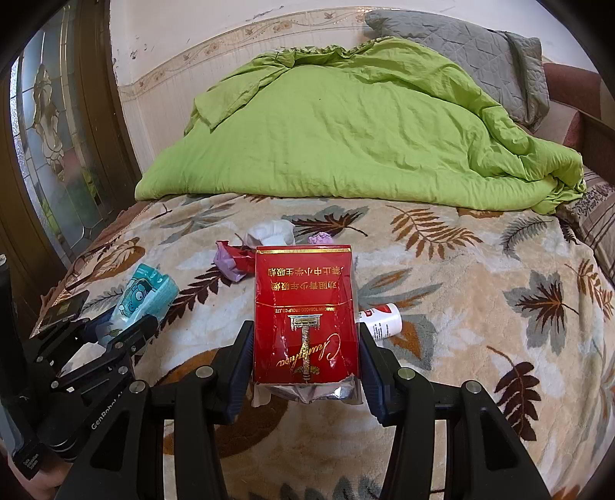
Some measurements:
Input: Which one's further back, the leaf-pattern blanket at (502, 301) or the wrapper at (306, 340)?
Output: the leaf-pattern blanket
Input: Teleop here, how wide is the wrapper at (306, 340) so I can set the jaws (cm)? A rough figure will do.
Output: about 5 cm
